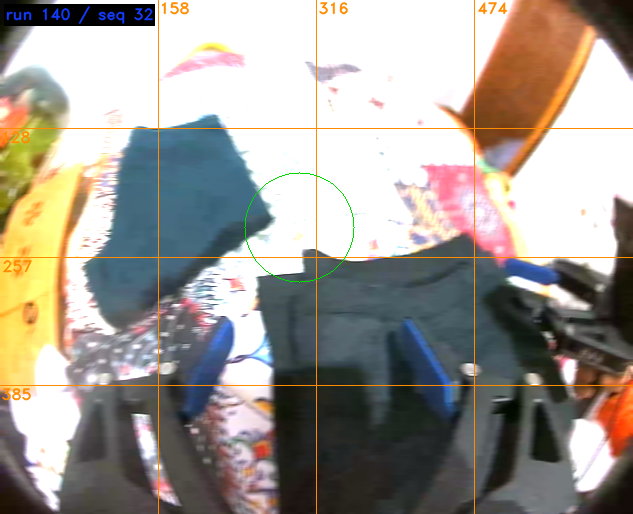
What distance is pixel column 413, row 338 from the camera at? 9.3 centimetres.
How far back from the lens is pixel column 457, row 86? 155.7 centimetres.
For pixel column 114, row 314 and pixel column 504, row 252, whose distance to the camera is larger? Pixel column 504, row 252.
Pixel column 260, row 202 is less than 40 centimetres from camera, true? Yes.
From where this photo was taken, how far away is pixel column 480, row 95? 145.1 centimetres.
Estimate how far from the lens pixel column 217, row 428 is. 13.4 centimetres.
